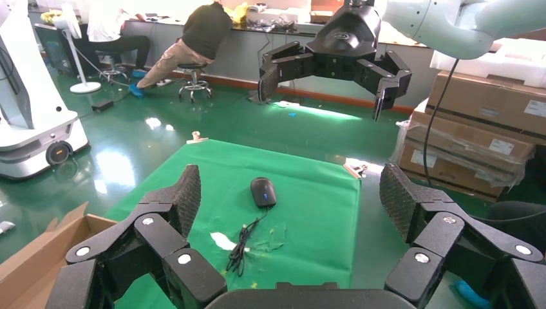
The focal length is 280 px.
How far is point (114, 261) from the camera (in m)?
0.093
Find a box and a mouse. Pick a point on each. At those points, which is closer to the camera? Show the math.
Box: at (494, 104), depth ≈ 155.2 cm
Mouse: at (262, 188), depth ≈ 72.1 cm
Comparison: 72.1 < 155.2
Closer: mouse
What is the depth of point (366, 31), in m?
0.320
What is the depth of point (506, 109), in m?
1.528
